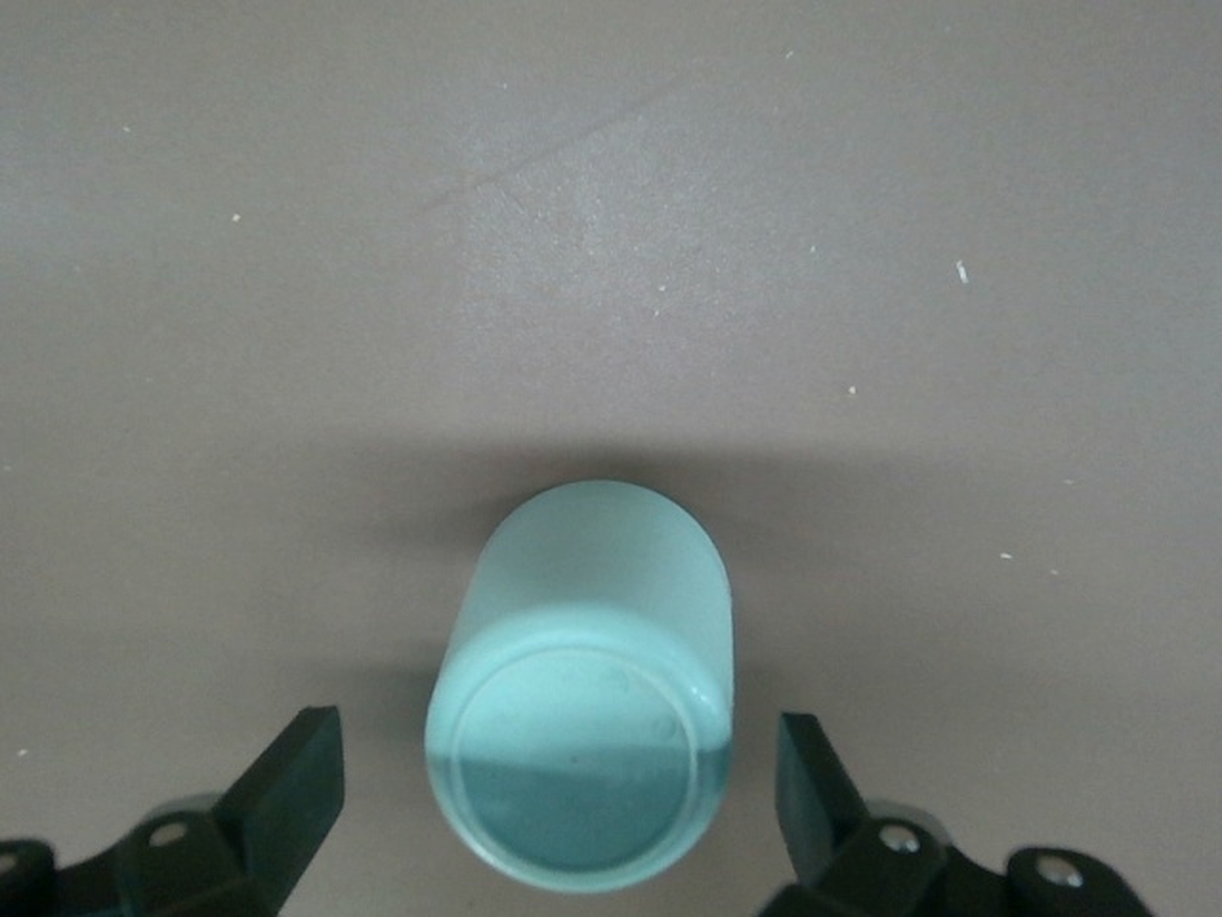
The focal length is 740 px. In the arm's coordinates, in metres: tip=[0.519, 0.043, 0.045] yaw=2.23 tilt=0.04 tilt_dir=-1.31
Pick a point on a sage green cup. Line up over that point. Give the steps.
Sage green cup: pixel (583, 677)
Spot straight below the gripper: (567, 730)
Gap right in the picture ≈ 0.007 m
Gap up in the picture ≈ 0.025 m
Picture right, in the arm's axes = (cos(yaw), sin(yaw)) = (cos(2.23), sin(2.23)) = (-0.612, 0.790)
Picture up, in the arm's axes = (-sin(yaw), cos(yaw)) = (-0.790, -0.612)
Move = gap right × picture right + gap up × picture up = 0.007 × (-0.612, 0.790) + 0.025 × (-0.790, -0.612) = (-0.024, -0.010) m
New position = tip + move = (0.519, 0.043) + (-0.024, -0.010) = (0.495, 0.033) m
Length of the move = √((-0.024)² + (-0.010)²) = 0.026 m
Lined up to begin with (within 0.02 m)? 0.026 ≥ 0.02, so no
